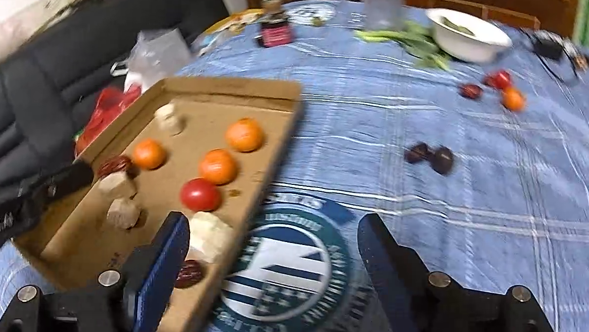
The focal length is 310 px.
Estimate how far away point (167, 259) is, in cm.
8.5
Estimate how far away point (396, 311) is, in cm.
6.9
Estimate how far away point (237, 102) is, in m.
0.39
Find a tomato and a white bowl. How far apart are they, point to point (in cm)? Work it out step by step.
Tomato: pixel (198, 194), depth ≈ 24.9 cm
White bowl: pixel (471, 52), depth ≈ 38.7 cm
Difference across the image ≈ 41.2 cm
Depth difference = 38.7 − 24.9 = 13.8 cm
Distance = √(difference across the image² + depth difference²) = √(41.2² + 13.8²) = 43.4 cm
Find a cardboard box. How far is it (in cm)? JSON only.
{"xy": [71, 245], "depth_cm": 23.8}
